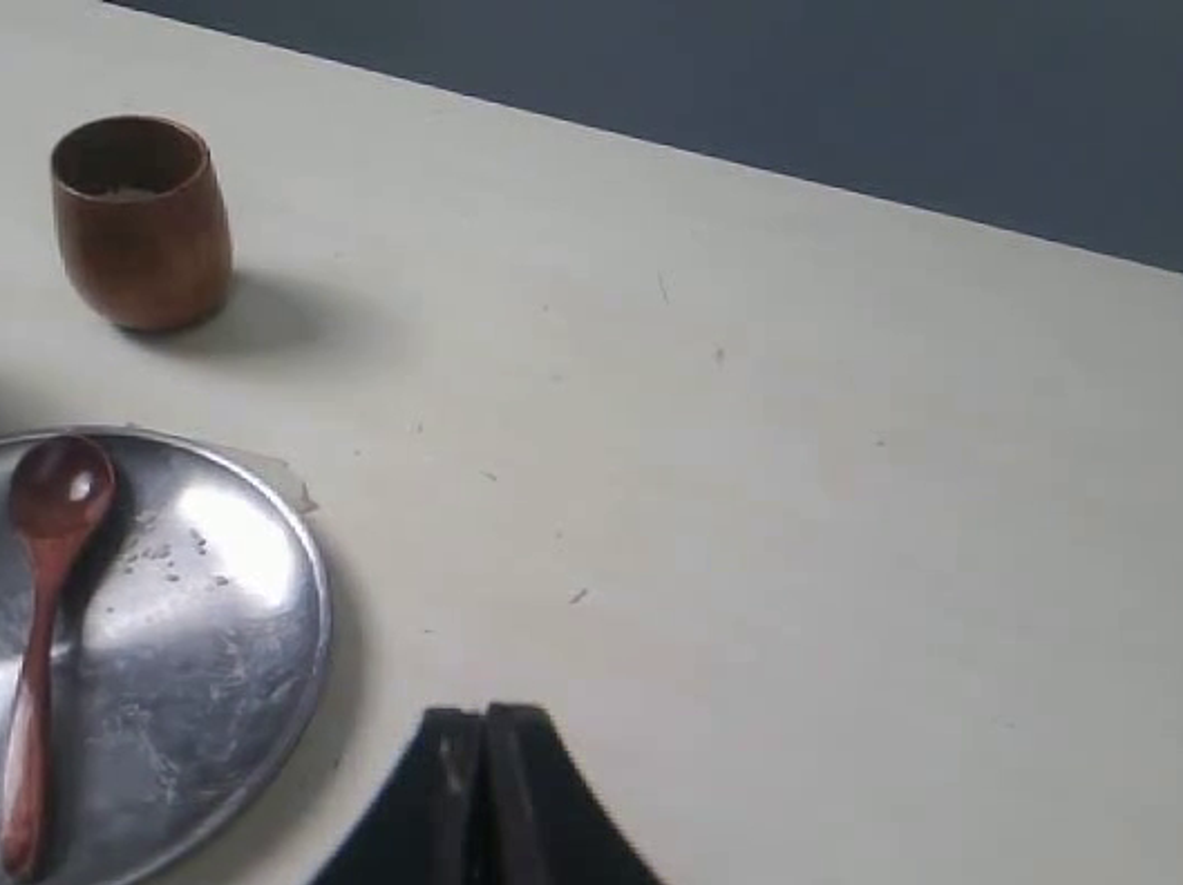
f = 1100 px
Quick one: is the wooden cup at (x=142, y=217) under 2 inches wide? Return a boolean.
false
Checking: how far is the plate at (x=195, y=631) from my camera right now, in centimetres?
39.9
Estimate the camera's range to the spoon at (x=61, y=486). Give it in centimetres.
42.9
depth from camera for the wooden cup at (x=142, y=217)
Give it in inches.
17.9
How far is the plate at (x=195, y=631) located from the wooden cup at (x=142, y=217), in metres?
0.176
